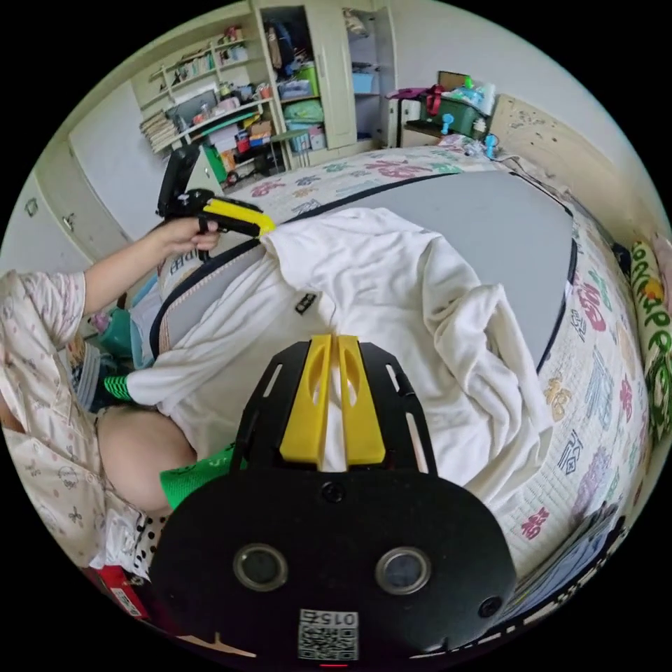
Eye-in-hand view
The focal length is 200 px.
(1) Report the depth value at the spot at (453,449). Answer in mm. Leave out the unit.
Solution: 235
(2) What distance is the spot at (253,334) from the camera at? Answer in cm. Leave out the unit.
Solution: 38.3
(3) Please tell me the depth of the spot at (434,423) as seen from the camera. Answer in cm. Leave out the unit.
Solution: 25.8
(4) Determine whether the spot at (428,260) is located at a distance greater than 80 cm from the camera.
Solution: No.
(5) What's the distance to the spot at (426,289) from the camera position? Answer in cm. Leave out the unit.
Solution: 35.5
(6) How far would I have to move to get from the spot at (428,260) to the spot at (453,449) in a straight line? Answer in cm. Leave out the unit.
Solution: 38.1
